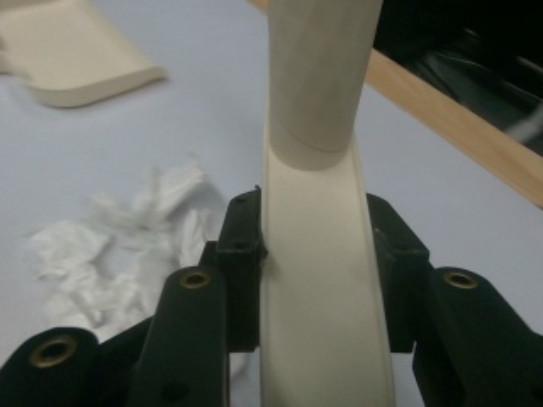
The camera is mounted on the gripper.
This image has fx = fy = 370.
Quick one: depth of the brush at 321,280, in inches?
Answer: 3.2 in
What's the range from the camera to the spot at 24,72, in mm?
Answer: 293 mm
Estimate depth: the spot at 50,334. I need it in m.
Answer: 0.061 m
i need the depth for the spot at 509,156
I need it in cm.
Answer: 34.9 cm
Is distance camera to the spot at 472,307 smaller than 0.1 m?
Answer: yes
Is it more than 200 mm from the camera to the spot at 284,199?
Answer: no
